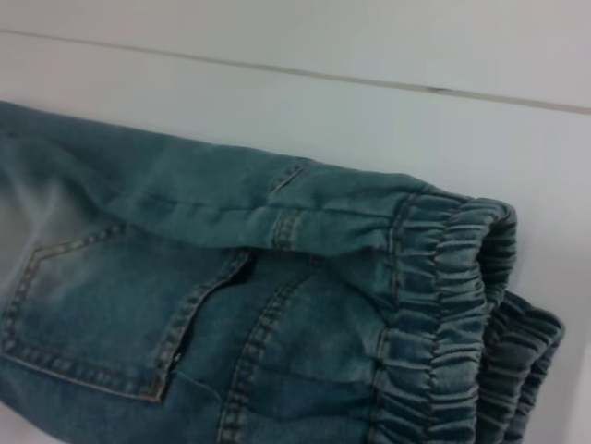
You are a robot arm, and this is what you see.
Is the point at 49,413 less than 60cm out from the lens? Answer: yes
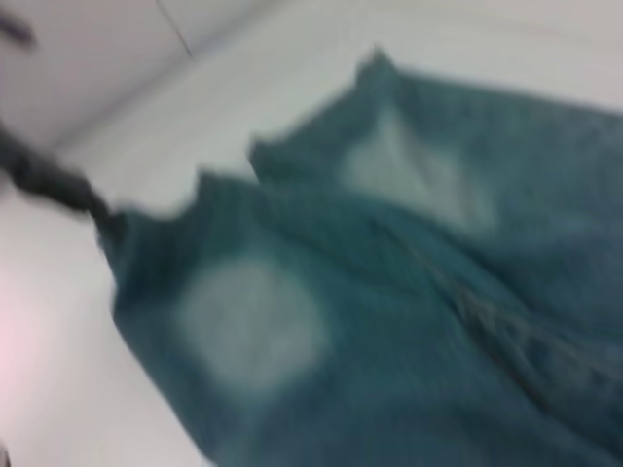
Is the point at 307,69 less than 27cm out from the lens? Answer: no
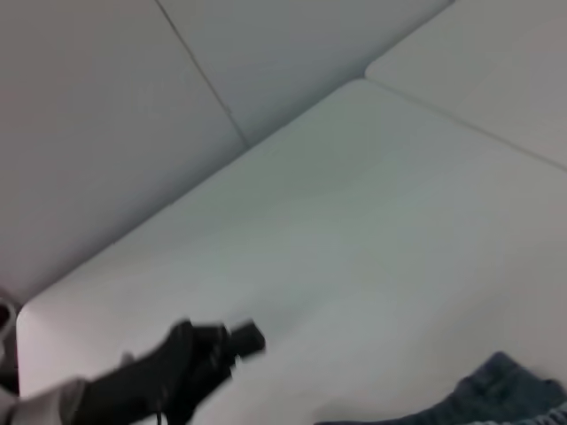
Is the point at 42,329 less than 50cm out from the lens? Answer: no
